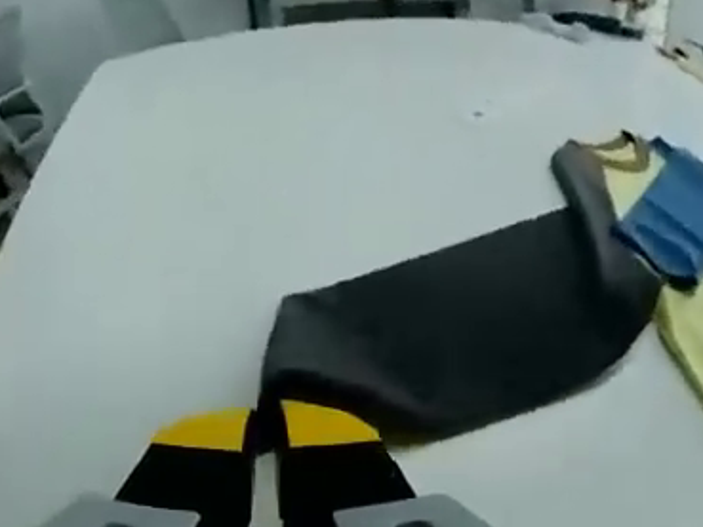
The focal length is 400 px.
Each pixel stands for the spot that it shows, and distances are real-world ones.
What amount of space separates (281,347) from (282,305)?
3.1cm

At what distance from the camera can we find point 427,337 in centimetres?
19.8

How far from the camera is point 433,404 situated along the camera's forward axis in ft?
0.563

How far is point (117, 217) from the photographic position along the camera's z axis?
0.893ft

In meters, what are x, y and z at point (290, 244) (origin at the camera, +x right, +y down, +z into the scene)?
(-0.039, -0.012, 0.256)

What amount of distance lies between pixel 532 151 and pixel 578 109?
0.196 meters

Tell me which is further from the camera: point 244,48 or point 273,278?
point 244,48

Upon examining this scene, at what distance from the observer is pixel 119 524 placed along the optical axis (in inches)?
1.90

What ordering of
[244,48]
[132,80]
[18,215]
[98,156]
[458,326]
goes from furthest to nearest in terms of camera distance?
[244,48], [132,80], [98,156], [18,215], [458,326]

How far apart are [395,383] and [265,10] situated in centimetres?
236.8

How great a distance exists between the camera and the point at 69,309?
8.04 inches

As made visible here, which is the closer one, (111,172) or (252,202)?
(252,202)

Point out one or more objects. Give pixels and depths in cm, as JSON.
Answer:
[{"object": "white desk", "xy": [277, 168], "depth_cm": 32.4}]

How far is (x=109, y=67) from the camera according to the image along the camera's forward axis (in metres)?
0.628

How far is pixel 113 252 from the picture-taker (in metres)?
0.244

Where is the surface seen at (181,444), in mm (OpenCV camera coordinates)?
(-36, 42, 80)

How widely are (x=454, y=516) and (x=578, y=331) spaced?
177mm

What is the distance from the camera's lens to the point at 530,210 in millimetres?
289
